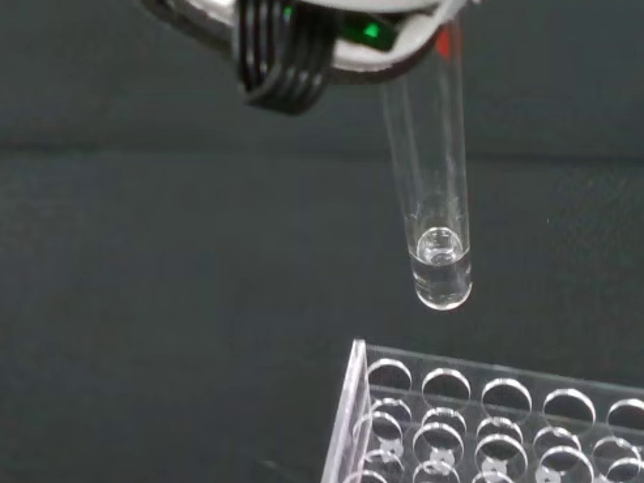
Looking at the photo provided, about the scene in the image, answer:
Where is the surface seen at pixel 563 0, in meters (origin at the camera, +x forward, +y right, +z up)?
(0.590, 0.176, 0.176)

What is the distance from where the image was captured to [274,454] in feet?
1.291

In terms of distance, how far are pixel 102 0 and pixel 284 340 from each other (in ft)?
1.196

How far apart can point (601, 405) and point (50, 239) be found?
1.081 feet

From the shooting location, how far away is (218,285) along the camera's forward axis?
18.11 inches

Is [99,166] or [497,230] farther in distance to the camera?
[99,166]

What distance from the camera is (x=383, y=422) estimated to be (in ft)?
1.302

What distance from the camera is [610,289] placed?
0.434 metres

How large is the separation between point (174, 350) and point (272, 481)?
94mm

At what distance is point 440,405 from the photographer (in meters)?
0.400

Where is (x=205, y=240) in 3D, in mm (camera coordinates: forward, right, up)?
(481, -70, 0)

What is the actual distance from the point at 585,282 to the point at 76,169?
1.074ft

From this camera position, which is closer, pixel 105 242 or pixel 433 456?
pixel 433 456

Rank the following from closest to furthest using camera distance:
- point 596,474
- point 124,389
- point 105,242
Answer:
point 596,474, point 124,389, point 105,242

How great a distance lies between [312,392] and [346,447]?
3.6 centimetres

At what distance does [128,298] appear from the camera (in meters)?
0.460

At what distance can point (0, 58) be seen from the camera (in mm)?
611

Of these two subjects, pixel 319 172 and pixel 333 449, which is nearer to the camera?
pixel 333 449

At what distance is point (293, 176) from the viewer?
0.507 m

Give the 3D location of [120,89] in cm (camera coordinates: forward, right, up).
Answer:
(57.5, -14.6, 11.1)

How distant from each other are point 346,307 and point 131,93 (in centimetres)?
24.5

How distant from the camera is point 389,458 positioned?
0.384 meters

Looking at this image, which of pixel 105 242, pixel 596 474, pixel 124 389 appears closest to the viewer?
pixel 596 474
